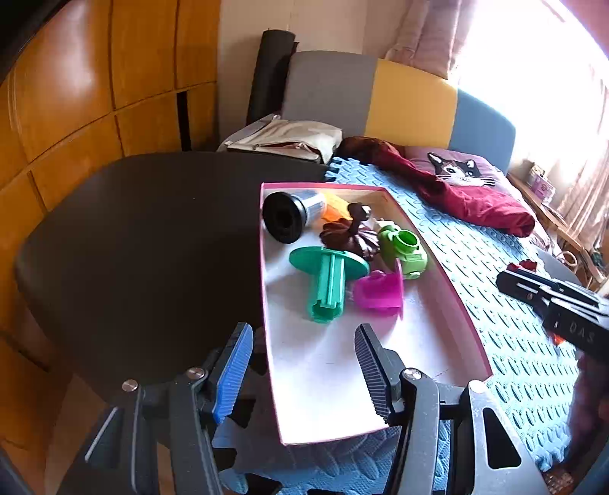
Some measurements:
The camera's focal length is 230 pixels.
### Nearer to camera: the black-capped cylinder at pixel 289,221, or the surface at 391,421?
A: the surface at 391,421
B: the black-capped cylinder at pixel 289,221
A

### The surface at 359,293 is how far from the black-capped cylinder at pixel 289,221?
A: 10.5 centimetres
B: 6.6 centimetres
A

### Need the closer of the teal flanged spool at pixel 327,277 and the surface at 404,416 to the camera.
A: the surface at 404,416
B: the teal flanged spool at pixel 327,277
A

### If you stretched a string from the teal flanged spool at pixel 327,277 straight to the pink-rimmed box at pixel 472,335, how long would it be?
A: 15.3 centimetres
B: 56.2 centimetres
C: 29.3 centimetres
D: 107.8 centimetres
A

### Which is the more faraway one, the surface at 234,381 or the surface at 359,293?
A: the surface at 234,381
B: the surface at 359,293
B

